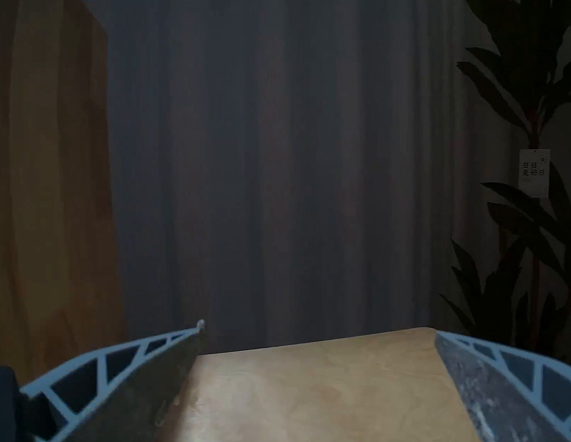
(1) Tell me how far it is between point (452, 325) and point (359, 332). Give it in inches. Digits only.
Solution: 13.6
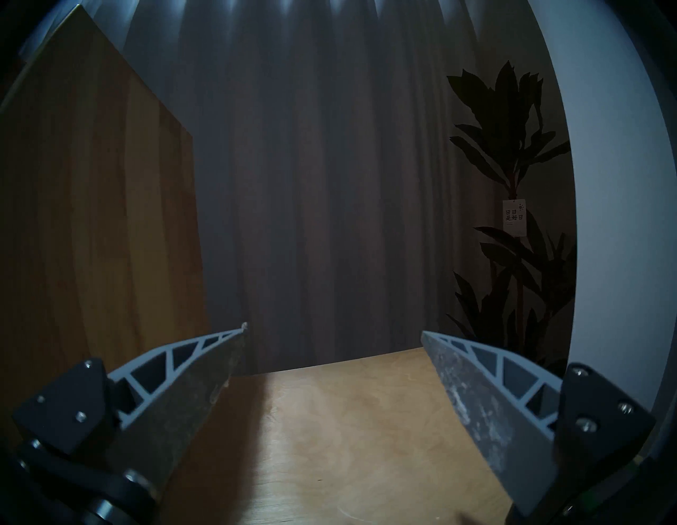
(2) Tell me how far it is between point (481, 42) and point (507, 459). Give it in inches. Digits only.
Solution: 69.3
